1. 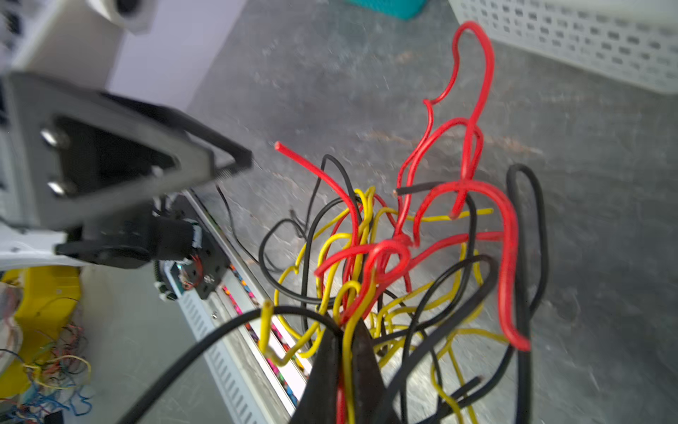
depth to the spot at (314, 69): 14.5 inches.
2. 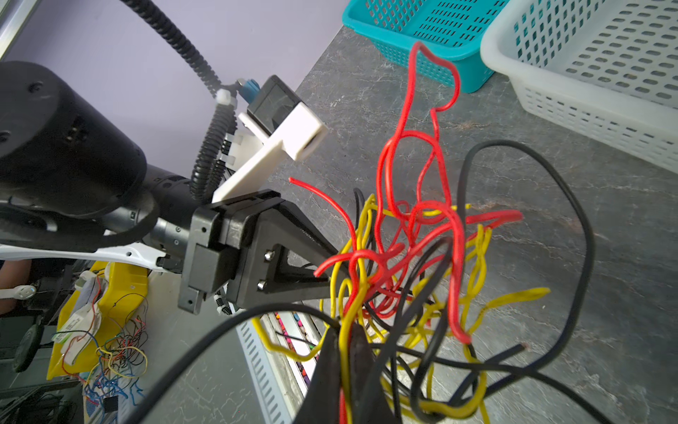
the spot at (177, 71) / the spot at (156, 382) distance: 23.6 inches.
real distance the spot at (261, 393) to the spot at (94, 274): 25.4 inches.
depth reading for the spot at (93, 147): 5.0 inches.
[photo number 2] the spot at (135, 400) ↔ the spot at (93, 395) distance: 6.4 inches.
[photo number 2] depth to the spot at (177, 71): 19.1 inches.
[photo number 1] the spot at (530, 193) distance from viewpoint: 8.4 inches.
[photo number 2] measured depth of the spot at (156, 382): 19.2 inches.
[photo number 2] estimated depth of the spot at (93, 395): 21.9 inches.
